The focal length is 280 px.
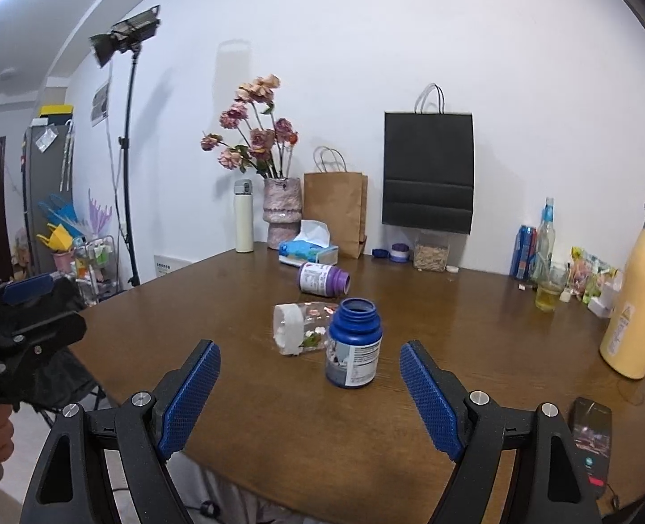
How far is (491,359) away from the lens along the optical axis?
1.135ft

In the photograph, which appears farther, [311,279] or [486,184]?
[486,184]

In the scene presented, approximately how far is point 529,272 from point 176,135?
5.086 feet

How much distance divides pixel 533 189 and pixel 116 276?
2.388 metres

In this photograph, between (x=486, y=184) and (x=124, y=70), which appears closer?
(x=486, y=184)

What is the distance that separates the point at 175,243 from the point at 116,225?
0.687 meters

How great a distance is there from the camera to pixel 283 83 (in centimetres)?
85.5

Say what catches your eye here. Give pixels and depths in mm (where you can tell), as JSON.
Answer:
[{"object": "blue bottle", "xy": [355, 344], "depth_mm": 283}, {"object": "purple bottle", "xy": [324, 277], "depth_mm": 535}, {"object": "tissue box", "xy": [308, 249], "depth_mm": 720}, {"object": "phone", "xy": [590, 441]}, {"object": "yellow thermos", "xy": [637, 289]}]

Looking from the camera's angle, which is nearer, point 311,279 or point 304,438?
point 304,438

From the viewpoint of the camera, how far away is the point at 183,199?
1.178 meters

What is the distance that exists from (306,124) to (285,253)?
473mm

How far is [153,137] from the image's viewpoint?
1.160m

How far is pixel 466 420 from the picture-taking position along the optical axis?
6.7cm

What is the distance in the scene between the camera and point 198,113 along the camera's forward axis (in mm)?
1023

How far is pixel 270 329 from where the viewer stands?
1.417 ft

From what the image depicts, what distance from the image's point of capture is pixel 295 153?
3.003ft

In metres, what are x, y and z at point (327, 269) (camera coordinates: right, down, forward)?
(0.011, 0.015, 0.544)

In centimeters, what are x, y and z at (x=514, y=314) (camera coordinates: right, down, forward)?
(41.9, 11.1, 48.5)
